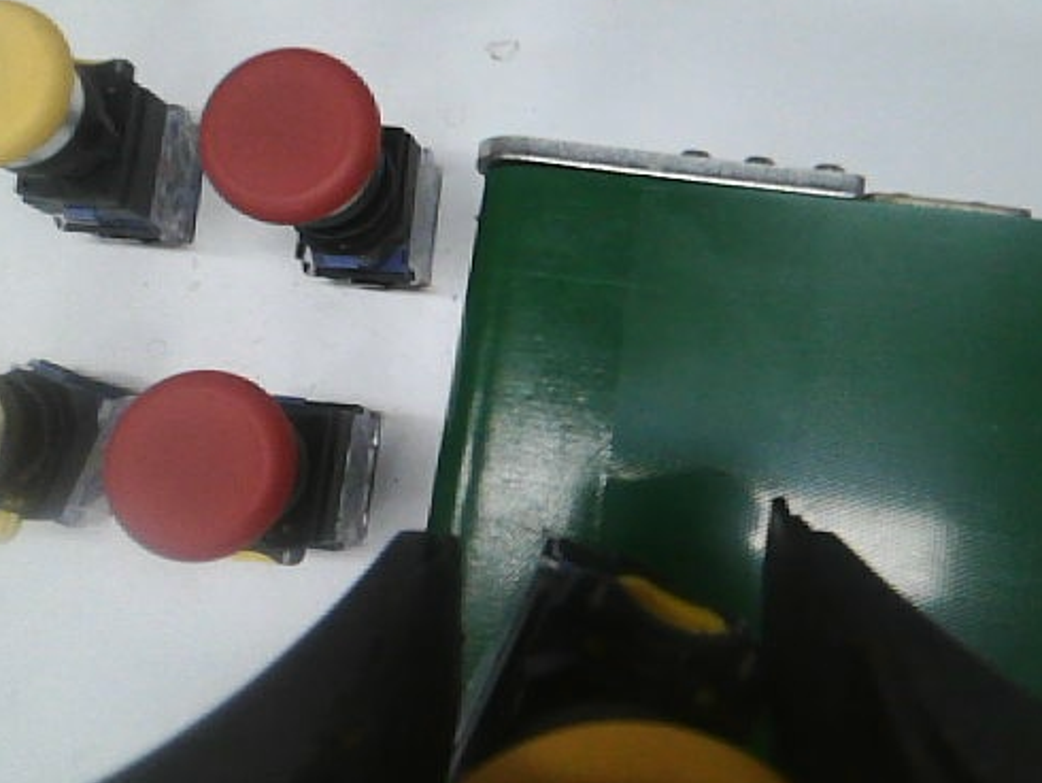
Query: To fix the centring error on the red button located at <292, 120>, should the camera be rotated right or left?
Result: left
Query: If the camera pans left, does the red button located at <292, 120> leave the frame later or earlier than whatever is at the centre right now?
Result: later
